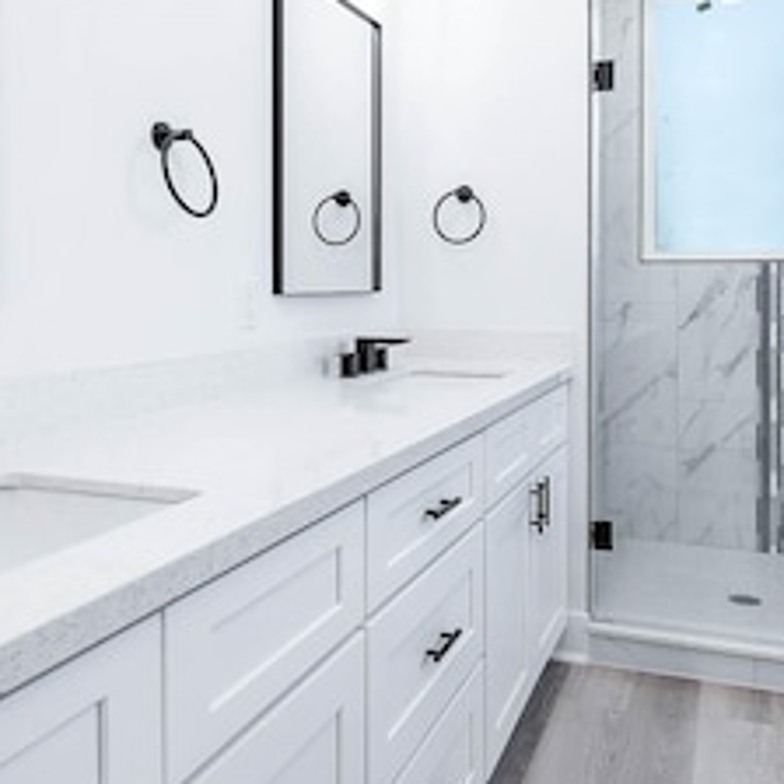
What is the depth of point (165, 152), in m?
1.753
